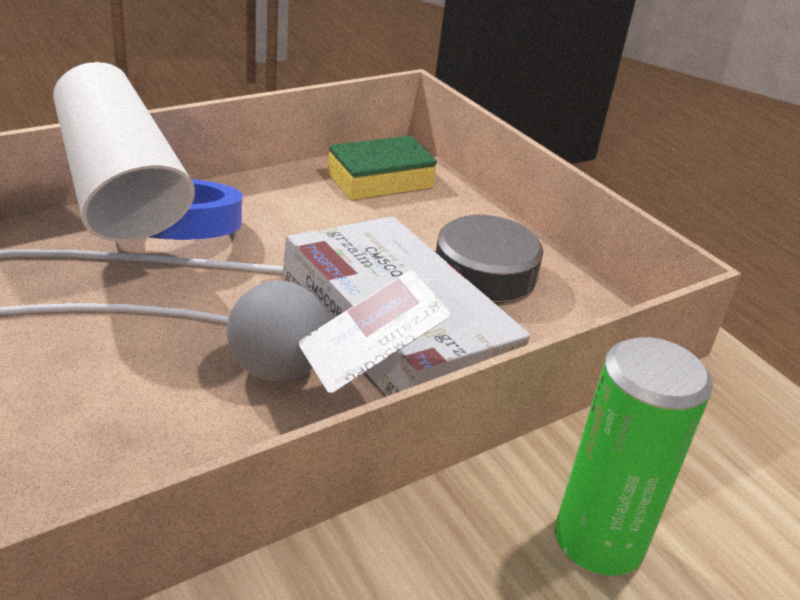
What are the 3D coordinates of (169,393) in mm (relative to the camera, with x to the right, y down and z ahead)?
(-149, 61, 580)

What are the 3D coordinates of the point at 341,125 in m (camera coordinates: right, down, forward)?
(-0.057, -0.169, 0.869)

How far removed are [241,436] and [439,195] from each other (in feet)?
1.182

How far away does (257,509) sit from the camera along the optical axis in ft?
1.547

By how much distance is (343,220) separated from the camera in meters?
0.780

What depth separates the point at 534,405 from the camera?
0.574 meters

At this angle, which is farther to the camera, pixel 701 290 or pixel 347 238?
pixel 347 238

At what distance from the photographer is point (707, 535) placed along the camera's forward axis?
53.3cm

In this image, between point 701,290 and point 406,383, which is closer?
point 406,383

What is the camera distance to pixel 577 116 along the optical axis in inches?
96.04

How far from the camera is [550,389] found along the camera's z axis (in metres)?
0.575

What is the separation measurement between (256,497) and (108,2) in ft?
10.365

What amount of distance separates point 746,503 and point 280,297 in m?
0.319

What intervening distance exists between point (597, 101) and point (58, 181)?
6.391ft

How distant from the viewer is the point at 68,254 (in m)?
0.688

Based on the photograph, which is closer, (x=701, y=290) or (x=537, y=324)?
(x=701, y=290)

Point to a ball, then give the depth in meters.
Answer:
(274, 330), 0.558 meters

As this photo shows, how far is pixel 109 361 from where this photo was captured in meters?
0.599
